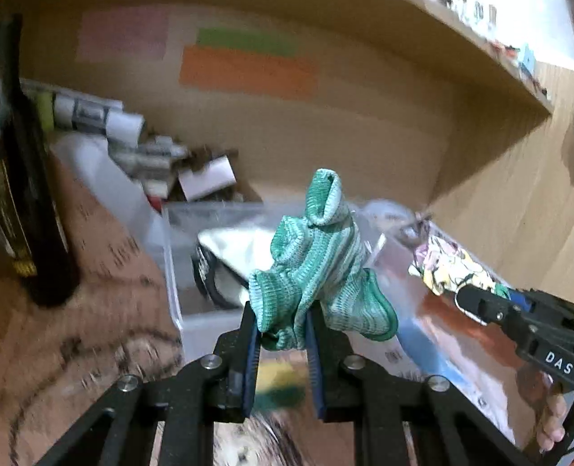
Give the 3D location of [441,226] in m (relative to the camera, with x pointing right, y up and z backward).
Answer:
(0.330, 0.016, -0.526)

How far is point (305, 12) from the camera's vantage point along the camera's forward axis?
278 mm

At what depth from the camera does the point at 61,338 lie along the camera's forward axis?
17.8cm

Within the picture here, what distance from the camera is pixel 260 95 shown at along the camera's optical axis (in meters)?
0.379

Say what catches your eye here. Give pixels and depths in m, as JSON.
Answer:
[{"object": "green glove", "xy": [320, 278], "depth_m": 0.113}]

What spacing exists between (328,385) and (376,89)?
469mm

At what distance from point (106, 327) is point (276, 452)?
0.187 m

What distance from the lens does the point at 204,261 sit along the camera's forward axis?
241 millimetres

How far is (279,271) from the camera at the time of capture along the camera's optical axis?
4.26 inches

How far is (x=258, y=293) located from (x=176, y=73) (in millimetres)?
372

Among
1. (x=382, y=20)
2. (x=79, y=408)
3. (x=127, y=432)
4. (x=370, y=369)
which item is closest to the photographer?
(x=127, y=432)

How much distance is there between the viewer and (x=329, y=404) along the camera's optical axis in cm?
6.2

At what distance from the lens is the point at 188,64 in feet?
1.068

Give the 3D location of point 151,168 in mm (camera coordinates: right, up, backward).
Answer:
(-155, 75, -283)

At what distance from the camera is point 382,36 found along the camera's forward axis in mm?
300

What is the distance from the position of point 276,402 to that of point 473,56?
409 mm

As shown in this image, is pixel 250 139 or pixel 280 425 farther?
pixel 250 139

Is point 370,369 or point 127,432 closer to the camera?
point 127,432
